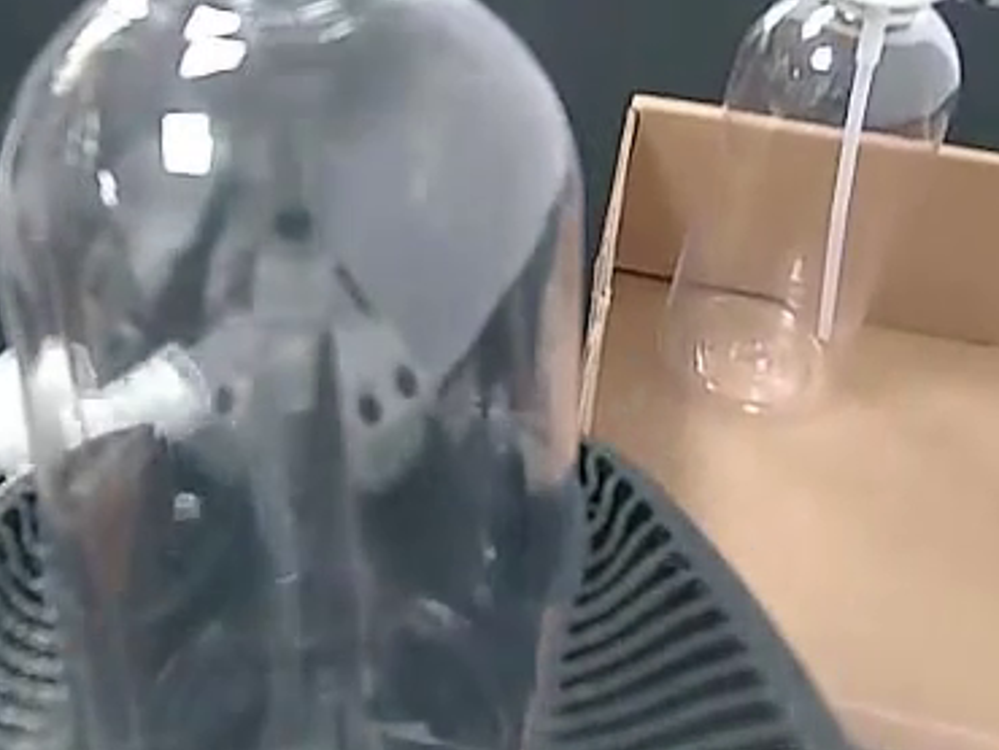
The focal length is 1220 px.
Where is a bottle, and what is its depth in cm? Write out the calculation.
Pixel: (846, 74)
Edges: (754, 27), (951, 115)
Apparent size = √((951 − 754)² + (115 − 27)²) = 216 px
Physical size ≈ 4.7 cm
Distance = focal length × physical size / apparent size = 1220 × 4.7 / 216 = 26.5 cm
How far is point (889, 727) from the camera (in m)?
0.183
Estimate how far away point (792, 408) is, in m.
0.308
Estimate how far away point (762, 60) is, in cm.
27.2
